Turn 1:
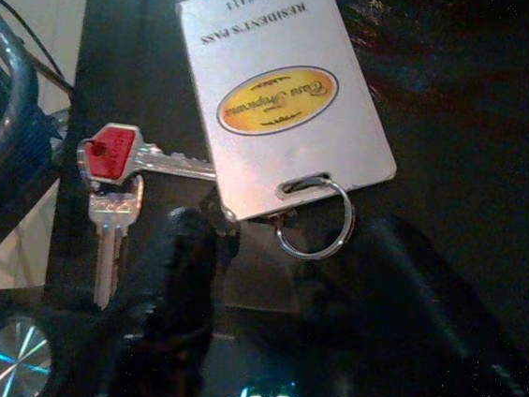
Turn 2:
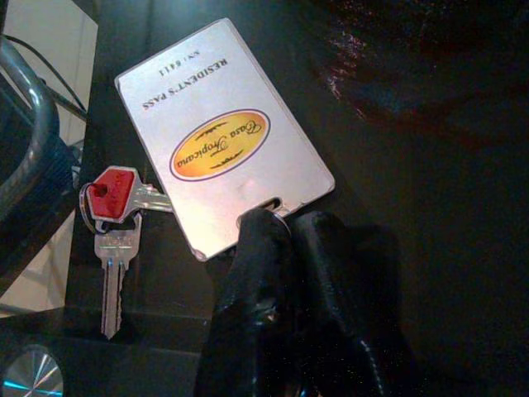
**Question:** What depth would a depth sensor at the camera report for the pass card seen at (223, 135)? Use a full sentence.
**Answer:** In camera coordinates, the pass card seen at (223, 135) has a depth of 4.9 inches.

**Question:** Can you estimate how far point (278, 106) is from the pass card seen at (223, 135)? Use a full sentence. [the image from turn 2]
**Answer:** Between the pass card seen at (223, 135) and point (278, 106), the distance is 1.0 inches.

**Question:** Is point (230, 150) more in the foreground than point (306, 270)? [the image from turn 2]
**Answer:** No

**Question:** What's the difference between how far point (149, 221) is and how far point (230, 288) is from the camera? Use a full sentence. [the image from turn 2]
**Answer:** How much farther point (149, 221) is than point (230, 288) from the camera: 3.1 inches.

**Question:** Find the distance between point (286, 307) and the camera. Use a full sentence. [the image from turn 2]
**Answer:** Looking through the camera, point (286, 307) is about 2.4 inches away.

